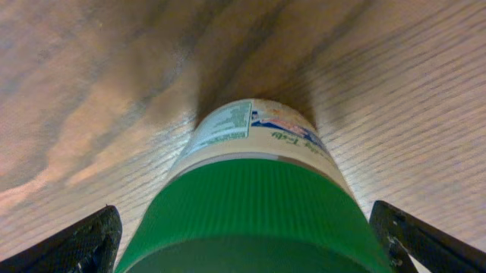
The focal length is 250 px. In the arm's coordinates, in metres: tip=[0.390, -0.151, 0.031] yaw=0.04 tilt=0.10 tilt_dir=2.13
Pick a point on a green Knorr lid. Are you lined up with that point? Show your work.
Green Knorr lid: at (250, 215)
Spot straight below the gripper: (244, 176)
Gap right in the image ≈ 0.004 m
Gap up in the image ≈ 0.031 m (as if seen from straight overhead; perspective puts the point's pixel below the landing spot)
Image right, in the arm's axes = (cos(yaw), sin(yaw)) = (cos(0.04), sin(0.04)) = (0.999, 0.040)
Image up, in the arm's axes = (-sin(yaw), cos(yaw)) = (-0.040, 0.999)
Move = gap right * image right + gap up * image up = 0.004 * (0.999, 0.040) + 0.031 * (-0.040, 0.999) = (0.003, 0.031) m
New position = tip + move = (0.390, -0.151) + (0.003, 0.031) = (0.393, -0.120) m
Distance to move = sqrt(0.003^2 + 0.031^2) = 0.031 m
Lined up (within 0.02 m)? 0.031 >= 0.02, so no
